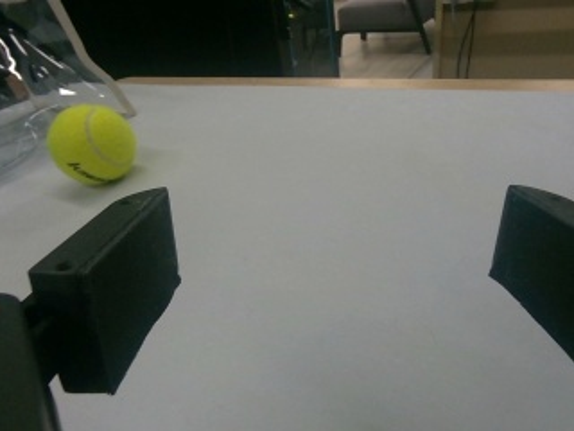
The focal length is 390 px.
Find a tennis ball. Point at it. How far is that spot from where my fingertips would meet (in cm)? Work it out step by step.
Where the fingertips would meet: at (338, 238), depth ≈ 11.2 cm
Tennis ball: at (90, 135), depth ≈ 30.6 cm
Ahead = object depth − fingertip depth = 30.6 − 11.2 = 19.4 cm
Right of the fingertips ≈ -18.0 cm
Down from the fingertips ≈ -6.9 cm
Total distance = √(ahead² + right² + down²) = √(19.4² + (-18.0)² + (-6.9)²) = 27.3 cm
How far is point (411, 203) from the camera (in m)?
0.247
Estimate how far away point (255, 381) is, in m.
0.161
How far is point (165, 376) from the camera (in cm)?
17.0
